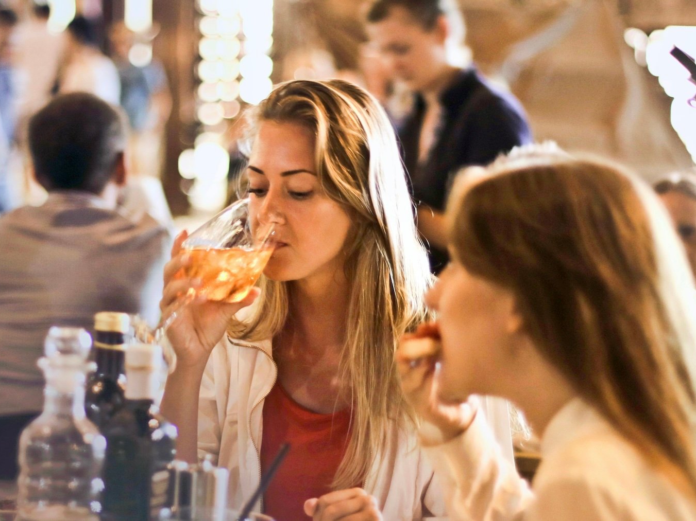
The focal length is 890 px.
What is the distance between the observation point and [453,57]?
3.56 metres

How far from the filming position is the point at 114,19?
6631 mm

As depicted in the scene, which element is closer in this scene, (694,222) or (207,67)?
(694,222)

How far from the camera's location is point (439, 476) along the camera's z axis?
110cm

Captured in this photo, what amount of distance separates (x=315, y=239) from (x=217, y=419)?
1.24ft

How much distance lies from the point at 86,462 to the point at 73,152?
1739 millimetres

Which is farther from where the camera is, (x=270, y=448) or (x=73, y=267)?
(x=73, y=267)

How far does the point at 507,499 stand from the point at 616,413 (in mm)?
306

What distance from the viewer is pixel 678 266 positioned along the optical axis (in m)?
0.85

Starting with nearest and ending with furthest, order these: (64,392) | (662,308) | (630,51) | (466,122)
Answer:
(662,308), (64,392), (466,122), (630,51)

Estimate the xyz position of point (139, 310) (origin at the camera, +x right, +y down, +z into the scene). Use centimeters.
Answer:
(-59, 14, 257)

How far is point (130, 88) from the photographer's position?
233 inches

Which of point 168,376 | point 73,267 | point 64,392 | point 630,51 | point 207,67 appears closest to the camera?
point 64,392

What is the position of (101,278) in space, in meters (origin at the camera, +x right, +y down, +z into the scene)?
(-0.68, 0.05, 2.52)

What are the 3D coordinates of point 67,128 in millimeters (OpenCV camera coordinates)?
(-806, -382, 2613)

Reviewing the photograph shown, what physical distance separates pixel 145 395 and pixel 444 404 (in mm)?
344

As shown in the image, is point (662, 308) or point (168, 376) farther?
point (168, 376)

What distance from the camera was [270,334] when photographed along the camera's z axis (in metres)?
1.66

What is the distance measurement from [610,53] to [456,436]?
3687 millimetres

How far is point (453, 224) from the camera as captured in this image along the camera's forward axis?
3.00ft

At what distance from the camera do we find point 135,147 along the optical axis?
6.38 m

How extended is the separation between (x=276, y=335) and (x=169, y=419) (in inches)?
11.9

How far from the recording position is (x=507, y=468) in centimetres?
111
